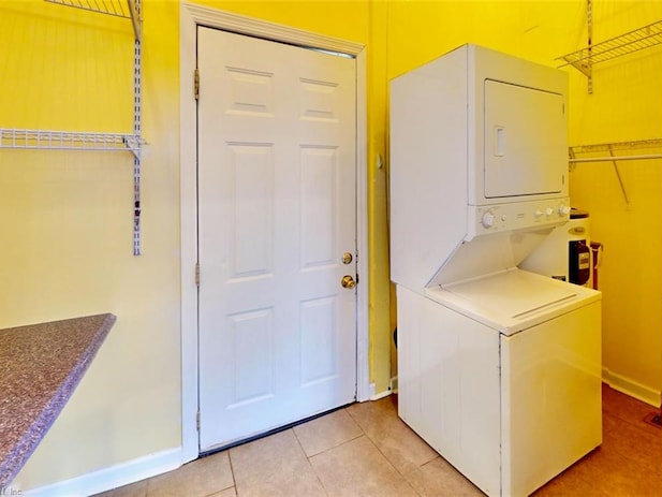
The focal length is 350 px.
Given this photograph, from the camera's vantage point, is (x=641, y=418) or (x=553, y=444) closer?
(x=553, y=444)

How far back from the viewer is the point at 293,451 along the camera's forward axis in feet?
5.95

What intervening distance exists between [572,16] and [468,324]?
243 cm

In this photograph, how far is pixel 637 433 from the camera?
193cm

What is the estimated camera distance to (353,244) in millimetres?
2127

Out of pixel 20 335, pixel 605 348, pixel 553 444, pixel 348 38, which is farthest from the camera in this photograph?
pixel 605 348

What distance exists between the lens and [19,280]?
4.48 feet

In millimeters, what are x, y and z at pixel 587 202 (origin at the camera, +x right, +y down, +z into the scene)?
(1793, -322, 2492)

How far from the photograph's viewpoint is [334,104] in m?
1.99

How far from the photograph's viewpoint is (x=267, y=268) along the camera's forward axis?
1.88m

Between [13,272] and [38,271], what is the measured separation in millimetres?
76

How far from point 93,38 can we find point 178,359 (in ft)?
4.69

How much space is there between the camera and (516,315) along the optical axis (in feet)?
4.79

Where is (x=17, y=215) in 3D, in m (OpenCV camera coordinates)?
(-1.22, -0.13, 1.35)

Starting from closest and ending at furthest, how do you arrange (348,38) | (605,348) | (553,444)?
(553,444) < (348,38) < (605,348)

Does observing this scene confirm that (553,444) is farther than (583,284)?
No

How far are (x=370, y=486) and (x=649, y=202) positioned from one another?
230 cm

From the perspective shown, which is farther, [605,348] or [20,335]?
[605,348]

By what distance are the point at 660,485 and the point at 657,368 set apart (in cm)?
87

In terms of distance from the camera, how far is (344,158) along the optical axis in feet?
6.72

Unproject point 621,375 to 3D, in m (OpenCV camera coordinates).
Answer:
(1.93, 0.84, 2.36)

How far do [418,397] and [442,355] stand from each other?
1.12 ft

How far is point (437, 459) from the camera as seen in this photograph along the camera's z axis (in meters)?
1.76
